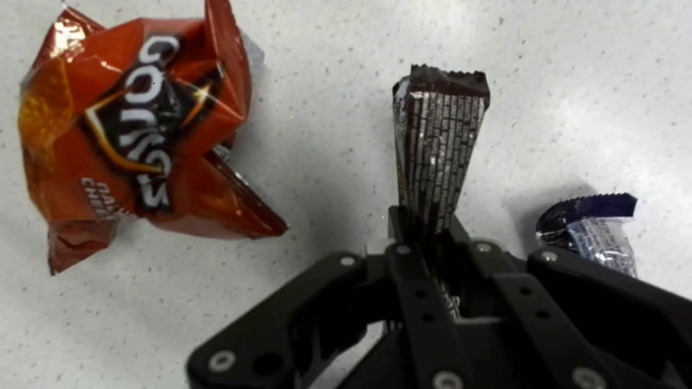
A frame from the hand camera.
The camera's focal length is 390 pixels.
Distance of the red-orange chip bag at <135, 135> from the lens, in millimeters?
142 mm

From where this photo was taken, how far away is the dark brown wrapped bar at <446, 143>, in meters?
0.133 m

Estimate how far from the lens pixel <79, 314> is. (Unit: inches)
9.7 in

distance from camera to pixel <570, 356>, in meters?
0.074 m

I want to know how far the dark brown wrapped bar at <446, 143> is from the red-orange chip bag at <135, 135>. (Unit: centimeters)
11.0 cm

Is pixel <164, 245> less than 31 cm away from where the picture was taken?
yes

